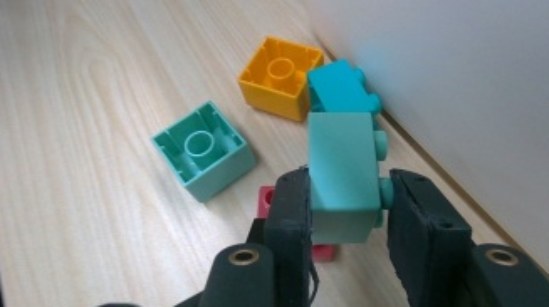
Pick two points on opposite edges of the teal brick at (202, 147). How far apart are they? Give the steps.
Real size ≈ 3.6 cm
Edge pixels: (183, 120), (229, 184)
Size in the image = √((229 - 183)² + (184 - 120)²) = 79 px
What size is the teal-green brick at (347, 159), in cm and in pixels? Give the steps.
Real size ≈ 3.4 cm
Edge pixels: (347, 113), (347, 242)
Size in the image = 242 - 113 = 129 px
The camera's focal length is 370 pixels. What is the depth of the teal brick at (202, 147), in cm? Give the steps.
Distance from the camera = focal length × real size / size in the image = 370 × 3.6 / 79 = 16.9 cm
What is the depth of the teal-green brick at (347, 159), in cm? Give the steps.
Distance from the camera = focal length × real size / size in the image = 370 × 3.4 / 129 = 9.8 cm
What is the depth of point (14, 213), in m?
0.174
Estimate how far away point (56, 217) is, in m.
0.171
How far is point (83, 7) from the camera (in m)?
0.242
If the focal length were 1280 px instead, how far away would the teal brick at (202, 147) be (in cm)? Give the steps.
Distance from the camera = focal length × real size / size in the image = 1280 × 3.6 / 79 = 58.3 cm
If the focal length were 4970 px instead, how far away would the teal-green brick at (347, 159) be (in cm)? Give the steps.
Distance from the camera = focal length × real size / size in the image = 4970 × 3.4 / 129 = 131.0 cm
